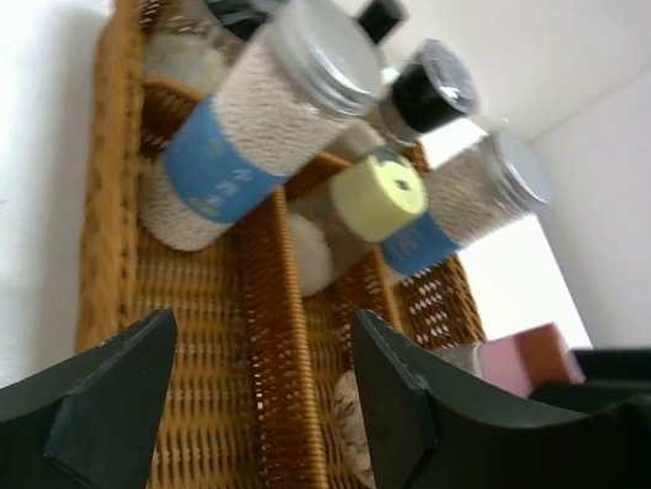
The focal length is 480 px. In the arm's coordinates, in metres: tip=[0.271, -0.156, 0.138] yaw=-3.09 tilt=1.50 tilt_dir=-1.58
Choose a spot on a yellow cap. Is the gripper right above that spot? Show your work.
Yellow cap: pixel (381, 196)
Where the gripper would land: (112, 413)
Error right in the image ≈ 0.087 m
Error up in the image ≈ 0.109 m
Image right, in the arm's axes = (cos(yaw), sin(yaw)) = (cos(-3.09), sin(-3.09)) = (-0.999, -0.052)
Image up, in the arm's axes = (-sin(yaw), cos(yaw)) = (0.052, -0.999)
Move = error right × image right + error up × image up = 0.087 × (-0.999, -0.052) + 0.109 × (0.052, -0.999) = (-0.081, -0.113) m
New position = tip + move = (0.271, -0.156) + (-0.081, -0.113) = (0.190, -0.269) m
Distance to move = √((-0.081)² + (-0.113)²) = 0.139 m
Lined up (within 0.02 m)? 0.139 ≥ 0.02, so no
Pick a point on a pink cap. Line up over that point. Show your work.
Pink cap: pixel (524, 357)
Where the gripper would land: (112, 413)
Error right in the image ≈ 0.113 m
Error up in the image ≈ 0.007 m
Image right, in the arm's axes = (cos(yaw), sin(yaw)) = (cos(-3.09), sin(-3.09)) = (-0.999, -0.052)
Image up, in the arm's axes = (-sin(yaw), cos(yaw)) = (0.052, -0.999)
Move = error right × image right + error up × image up = 0.113 × (-0.999, -0.052) + 0.007 × (0.052, -0.999) = (-0.113, -0.013) m
New position = tip + move = (0.271, -0.156) + (-0.113, -0.013) = (0.158, -0.169) m
Distance to move = √((-0.113)² + (-0.013)²) = 0.114 m
Lined up before moving (within 0.02 m)? 0.114 ≥ 0.02, so no
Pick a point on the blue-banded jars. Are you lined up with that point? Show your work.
Blue-banded jars: pixel (249, 115)
Where the gripper would land: (112, 413)
Error right in the image ≈ -0.004 m
Error up in the image ≈ 0.103 m
Image right, in the arm's axes = (cos(yaw), sin(yaw)) = (cos(-3.09), sin(-3.09)) = (-0.999, -0.052)
Image up, in the arm's axes = (-sin(yaw), cos(yaw)) = (0.052, -0.999)
Move = error right × image right + error up × image up = -0.004 × (-0.999, -0.052) + 0.103 × (0.052, -0.999) = (0.009, -0.103) m
New position = tip + move = (0.271, -0.156) + (0.009, -0.103) = (0.280, -0.259) m
Distance to move = √(0.009² + (-0.103)²) = 0.103 m
Lined up (within 0.02 m)? 0.103 ≥ 0.02, so no
